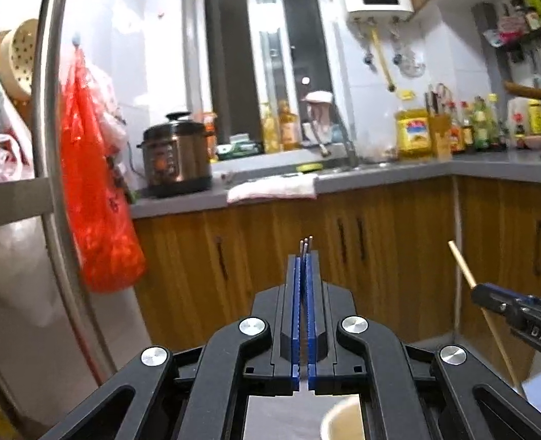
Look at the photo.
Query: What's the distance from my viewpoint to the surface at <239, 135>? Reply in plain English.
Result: Roughly 162.8 centimetres.
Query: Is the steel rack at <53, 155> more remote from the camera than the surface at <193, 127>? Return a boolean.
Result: false
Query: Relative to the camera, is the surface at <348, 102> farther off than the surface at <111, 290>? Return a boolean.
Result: true
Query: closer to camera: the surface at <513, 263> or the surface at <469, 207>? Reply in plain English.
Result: The surface at <513, 263>.
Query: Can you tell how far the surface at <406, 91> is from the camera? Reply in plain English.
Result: Close to 129.6 centimetres.
